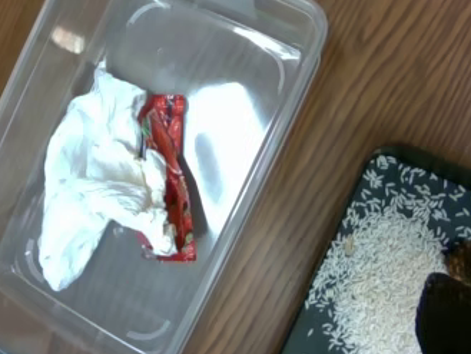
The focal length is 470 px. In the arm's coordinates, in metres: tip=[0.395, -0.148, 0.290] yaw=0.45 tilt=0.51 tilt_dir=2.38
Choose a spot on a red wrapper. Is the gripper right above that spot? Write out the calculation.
Red wrapper: pixel (161, 116)
Spot straight below the gripper: (264, 185)
Offset right in the picture: about -0.085 m
Offset up in the picture: about 0.057 m
Picture right, in the arm's axes = (cos(yaw), sin(yaw)) = (cos(0.45), sin(0.45)) = (0.900, 0.435)
Picture up, in the arm's axes = (-sin(yaw), cos(yaw)) = (-0.435, 0.900)
Move = offset right * picture right + offset up * picture up = -0.085 * (0.900, 0.435) + 0.057 * (-0.435, 0.900) = (-0.101, 0.014) m
Goal = tip + move = (0.395, -0.148) + (-0.101, 0.014) = (0.294, -0.134) m
Length of the move = sqrt((-0.101)^2 + 0.014^2) = 0.102 m
Lined up (within 0.02 m)? 0.102 >= 0.02, so no
